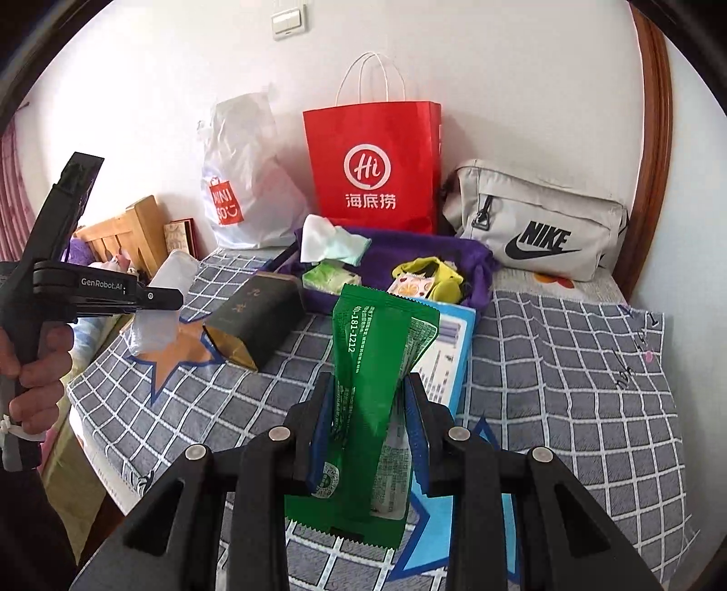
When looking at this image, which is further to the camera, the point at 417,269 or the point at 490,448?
the point at 417,269

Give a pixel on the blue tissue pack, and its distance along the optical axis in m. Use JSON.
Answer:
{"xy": [450, 350], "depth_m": 0.251}

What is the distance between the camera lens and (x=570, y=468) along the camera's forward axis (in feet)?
0.609

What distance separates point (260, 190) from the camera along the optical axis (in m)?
0.452

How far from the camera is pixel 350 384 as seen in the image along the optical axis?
11.6 centimetres

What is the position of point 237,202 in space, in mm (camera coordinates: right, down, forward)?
(-250, -202, 463)

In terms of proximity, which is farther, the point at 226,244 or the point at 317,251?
the point at 226,244

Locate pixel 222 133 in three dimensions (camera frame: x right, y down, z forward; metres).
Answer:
(-0.263, -0.315, 0.378)

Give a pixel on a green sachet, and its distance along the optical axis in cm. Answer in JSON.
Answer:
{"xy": [370, 400], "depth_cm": 11.1}

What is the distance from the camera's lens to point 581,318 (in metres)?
0.344

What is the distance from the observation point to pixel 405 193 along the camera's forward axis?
45.5 cm

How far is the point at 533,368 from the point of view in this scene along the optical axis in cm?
27.7

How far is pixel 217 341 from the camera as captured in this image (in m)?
0.312

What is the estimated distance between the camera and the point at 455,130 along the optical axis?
0.455m

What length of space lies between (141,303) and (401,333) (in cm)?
19.7

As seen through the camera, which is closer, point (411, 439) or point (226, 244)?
point (411, 439)

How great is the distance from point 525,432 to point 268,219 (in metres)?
0.534

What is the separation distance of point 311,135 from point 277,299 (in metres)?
0.321

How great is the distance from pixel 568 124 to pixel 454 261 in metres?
0.399
